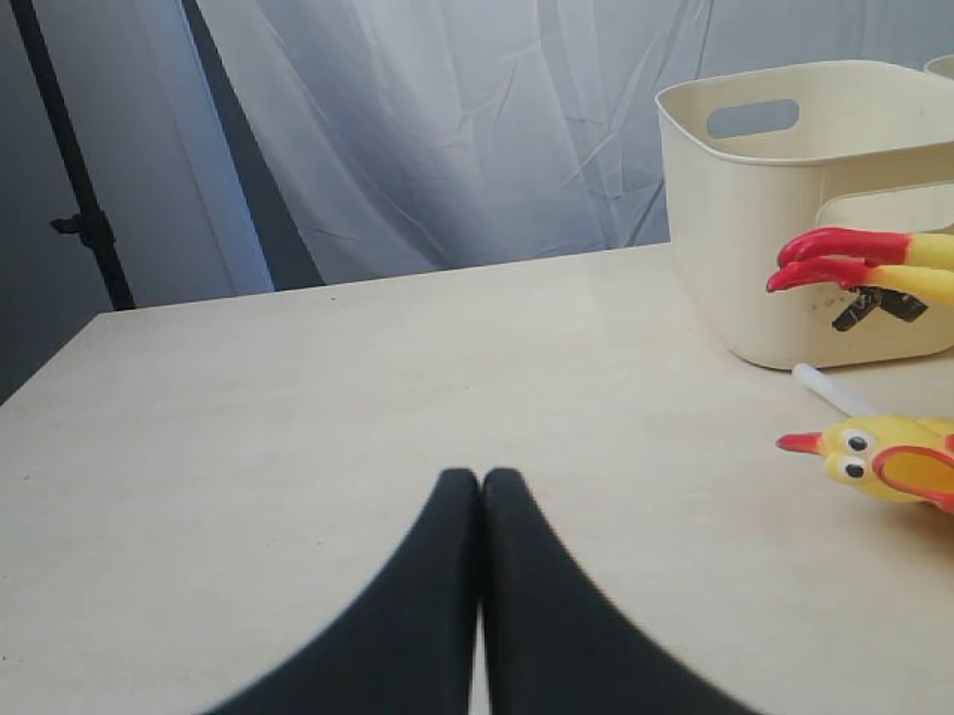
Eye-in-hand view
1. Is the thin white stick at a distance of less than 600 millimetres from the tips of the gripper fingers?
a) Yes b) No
a
